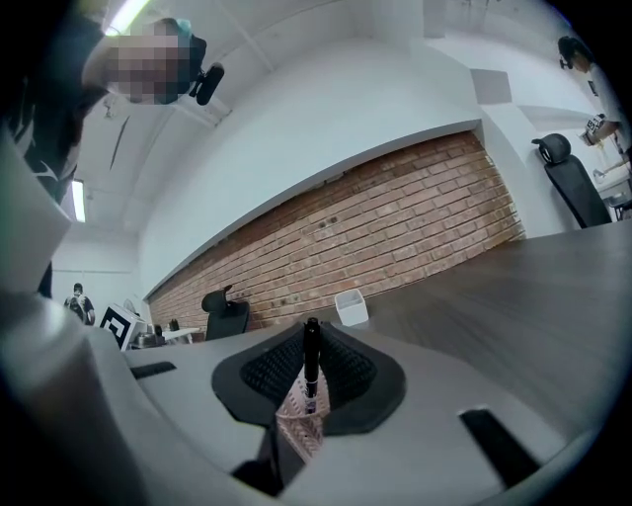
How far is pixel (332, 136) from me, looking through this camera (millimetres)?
The depth is 702 mm.
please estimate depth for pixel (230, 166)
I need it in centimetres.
The depth is 99.3 cm.
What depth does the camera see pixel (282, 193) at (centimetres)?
It's about 80.2 cm away.
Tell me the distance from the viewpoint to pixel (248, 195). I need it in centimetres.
Somewhere near 88.7 cm.
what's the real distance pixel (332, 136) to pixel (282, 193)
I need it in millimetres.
It's about 420 mm.
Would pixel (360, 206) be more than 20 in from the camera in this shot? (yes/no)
yes
